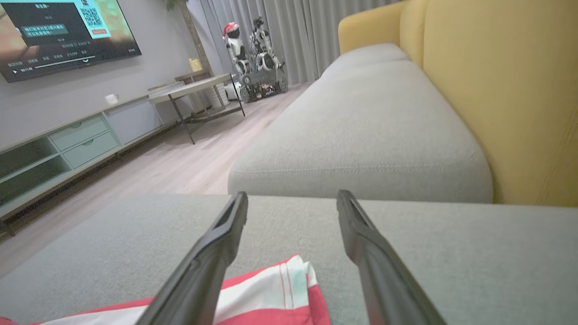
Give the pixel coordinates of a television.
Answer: [58, 31]
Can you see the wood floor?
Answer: yep
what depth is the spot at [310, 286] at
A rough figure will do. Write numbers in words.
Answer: eighteen centimetres
